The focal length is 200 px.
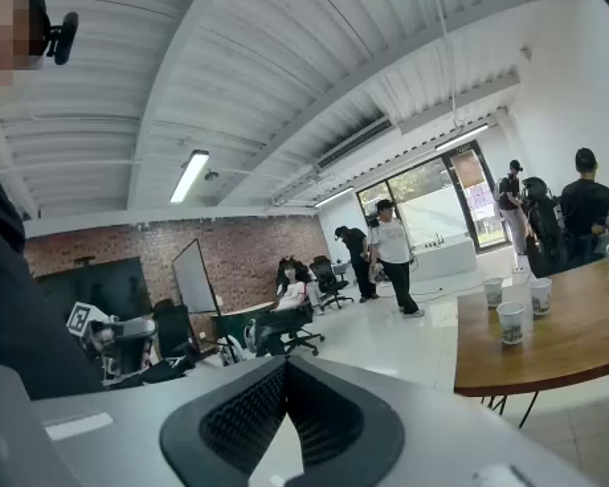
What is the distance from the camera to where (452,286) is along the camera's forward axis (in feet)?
9.255

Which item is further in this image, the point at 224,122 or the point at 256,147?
the point at 256,147

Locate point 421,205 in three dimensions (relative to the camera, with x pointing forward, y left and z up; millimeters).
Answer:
(4748, -3008, 991)

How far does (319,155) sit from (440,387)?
12.463 ft

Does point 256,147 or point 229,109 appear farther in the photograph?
point 256,147

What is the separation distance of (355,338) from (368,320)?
0.515 meters

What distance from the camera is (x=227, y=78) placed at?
1527 millimetres

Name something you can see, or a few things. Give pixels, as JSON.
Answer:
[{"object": "table", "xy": [601, 335]}]

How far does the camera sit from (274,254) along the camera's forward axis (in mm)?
4652

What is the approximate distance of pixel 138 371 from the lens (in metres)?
0.264

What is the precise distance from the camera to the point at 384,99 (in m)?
2.473

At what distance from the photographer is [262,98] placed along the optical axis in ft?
6.381

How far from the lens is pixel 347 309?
3571mm

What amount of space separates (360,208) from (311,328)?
367.0cm

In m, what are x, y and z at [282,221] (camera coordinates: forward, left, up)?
(5.172, 0.567, 0.578)

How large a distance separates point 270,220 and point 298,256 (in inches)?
46.92

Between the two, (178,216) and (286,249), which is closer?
(178,216)

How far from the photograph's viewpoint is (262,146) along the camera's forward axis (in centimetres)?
284.5
